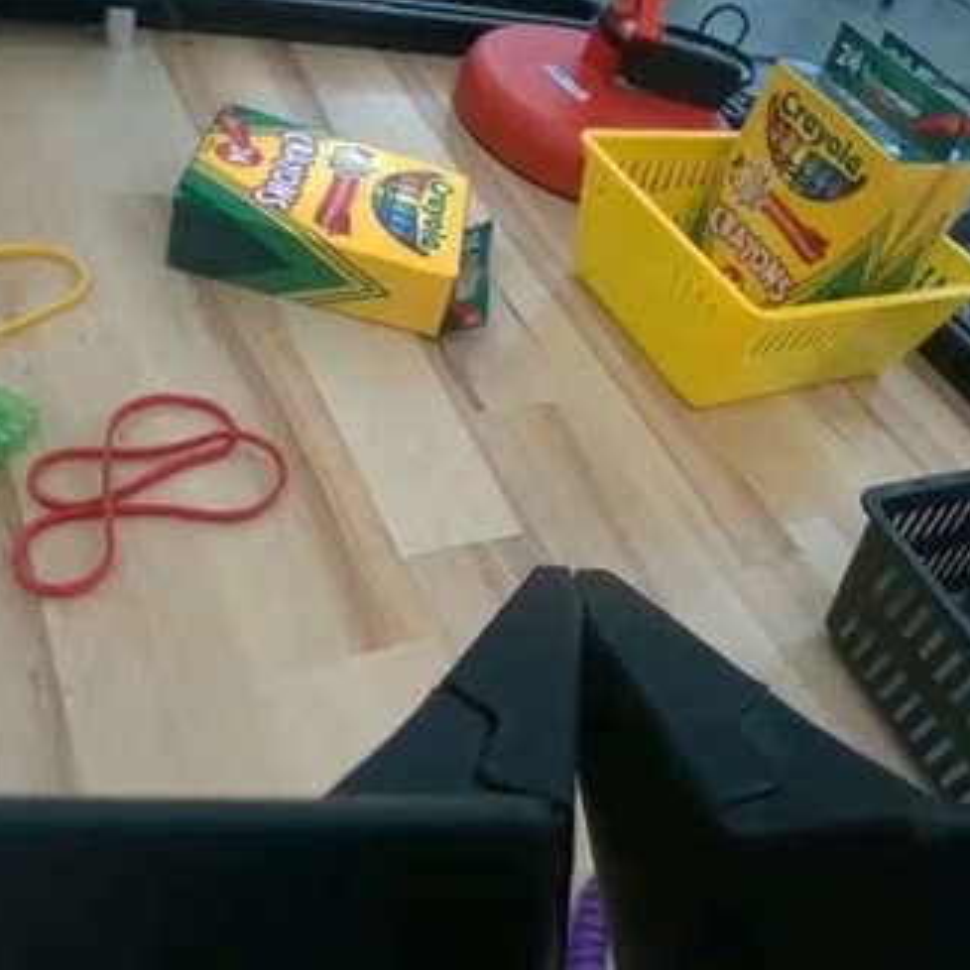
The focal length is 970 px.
1. As a diptych made by cutting this image in two, which panel omits the part of the yellow bin near (736, 349), right or left?
(1) right
(2) left
2
2. If the image is split into two equal columns numbered 0 and 1 from the left, which holds the box near (319, 221), column 1 or column 0?
(1) column 0
(2) column 1
1
3. If a curtain were drawn across the photo starting from the left edge, would the yellow bin near (736, 349) be hidden before the centre is?
(1) no
(2) yes
1
4. In normalised coordinates running from -1 at the right edge to +1 at the left edge, is the box near (319, 221)'s horizontal coordinate negative or positive?
(1) positive
(2) negative
1
